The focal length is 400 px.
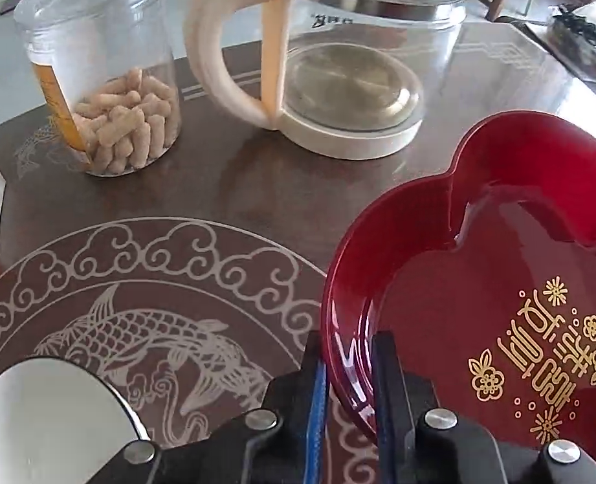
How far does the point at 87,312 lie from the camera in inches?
9.59

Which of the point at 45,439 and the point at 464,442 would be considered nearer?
the point at 464,442

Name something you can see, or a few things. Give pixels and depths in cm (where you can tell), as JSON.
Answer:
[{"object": "white bowl", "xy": [48, 450], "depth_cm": 17.1}, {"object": "clear plastic jar", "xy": [106, 62]}, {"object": "red flower-shaped plate", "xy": [533, 288], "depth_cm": 15.1}, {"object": "glass kettle", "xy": [365, 43]}, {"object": "worktop", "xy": [281, 198], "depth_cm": 30.1}]

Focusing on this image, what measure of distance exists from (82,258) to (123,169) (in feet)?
0.262

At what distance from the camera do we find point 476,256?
0.155 m

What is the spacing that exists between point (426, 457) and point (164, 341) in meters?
0.204

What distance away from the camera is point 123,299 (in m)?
0.251

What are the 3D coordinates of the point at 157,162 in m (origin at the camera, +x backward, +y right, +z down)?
(-0.313, -0.118, -0.065)

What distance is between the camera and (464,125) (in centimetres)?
36.4

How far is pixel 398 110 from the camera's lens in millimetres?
313

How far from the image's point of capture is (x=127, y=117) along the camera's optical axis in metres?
0.268

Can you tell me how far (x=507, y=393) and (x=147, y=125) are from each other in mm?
289

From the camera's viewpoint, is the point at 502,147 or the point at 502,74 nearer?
the point at 502,147

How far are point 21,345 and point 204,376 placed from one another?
141 mm

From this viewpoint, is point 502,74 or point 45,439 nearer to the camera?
point 45,439

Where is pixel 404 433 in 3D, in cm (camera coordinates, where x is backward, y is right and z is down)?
(-7.5, 2.1, 4.0)

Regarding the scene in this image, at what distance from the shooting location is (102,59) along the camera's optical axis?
226mm

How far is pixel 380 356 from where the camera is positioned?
0.355ft
